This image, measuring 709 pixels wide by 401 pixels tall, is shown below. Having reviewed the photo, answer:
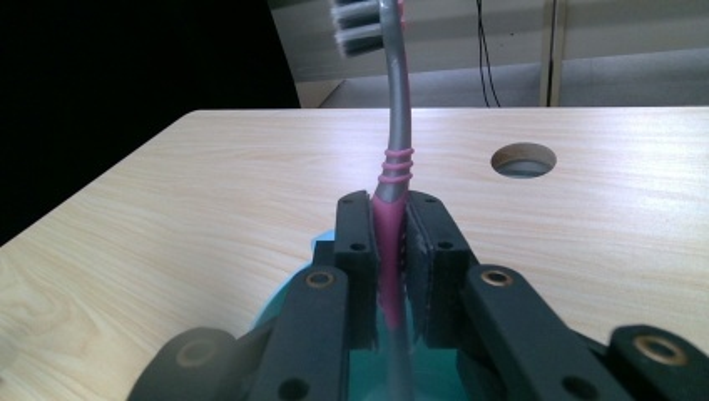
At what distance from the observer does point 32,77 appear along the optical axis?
896 mm

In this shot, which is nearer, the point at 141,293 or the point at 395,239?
the point at 395,239

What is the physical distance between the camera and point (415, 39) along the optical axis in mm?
1406

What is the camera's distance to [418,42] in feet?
4.617

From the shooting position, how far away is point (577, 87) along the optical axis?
57.66 inches

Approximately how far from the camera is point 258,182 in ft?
1.284

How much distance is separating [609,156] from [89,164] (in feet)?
3.948

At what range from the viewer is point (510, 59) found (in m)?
1.317

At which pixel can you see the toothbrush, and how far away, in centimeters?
(390, 179), 9.3 centimeters

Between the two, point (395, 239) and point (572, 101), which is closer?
point (395, 239)

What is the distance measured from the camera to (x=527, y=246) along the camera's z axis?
0.238 metres

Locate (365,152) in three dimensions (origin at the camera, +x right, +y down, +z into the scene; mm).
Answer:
(12, -48, 375)

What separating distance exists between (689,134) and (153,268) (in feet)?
1.484

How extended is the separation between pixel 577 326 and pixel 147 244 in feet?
1.205

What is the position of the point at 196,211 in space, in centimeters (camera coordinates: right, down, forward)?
(-16.6, 1.2, 38.2)

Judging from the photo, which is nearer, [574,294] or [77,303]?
[574,294]

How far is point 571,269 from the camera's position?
0.217 m

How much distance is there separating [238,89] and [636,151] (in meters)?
1.250

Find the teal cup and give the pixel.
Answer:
(433, 371)
